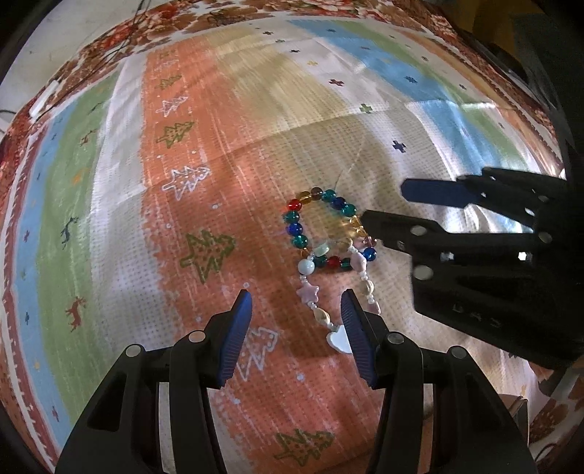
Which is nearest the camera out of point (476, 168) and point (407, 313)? Point (407, 313)
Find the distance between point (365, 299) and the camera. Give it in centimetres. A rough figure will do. Roughly 14 cm
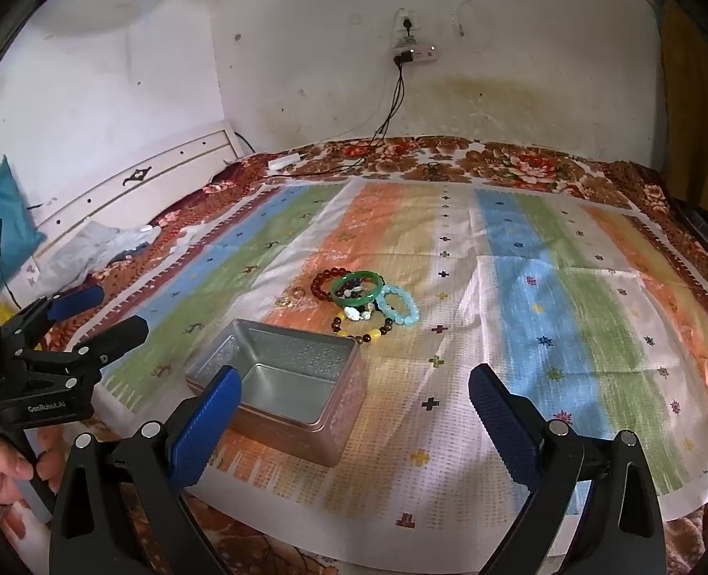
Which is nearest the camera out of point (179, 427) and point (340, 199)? Point (179, 427)
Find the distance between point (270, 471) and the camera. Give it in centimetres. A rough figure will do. Roughly 20 cm
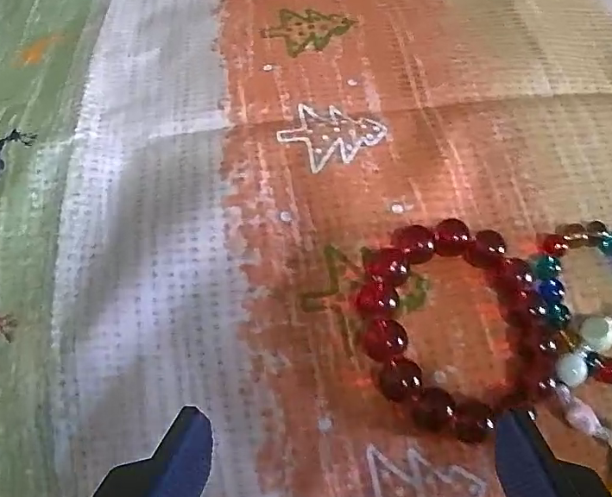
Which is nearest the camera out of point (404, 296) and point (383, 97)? Point (404, 296)
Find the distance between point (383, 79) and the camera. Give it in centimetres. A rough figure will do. Roughly 22 cm
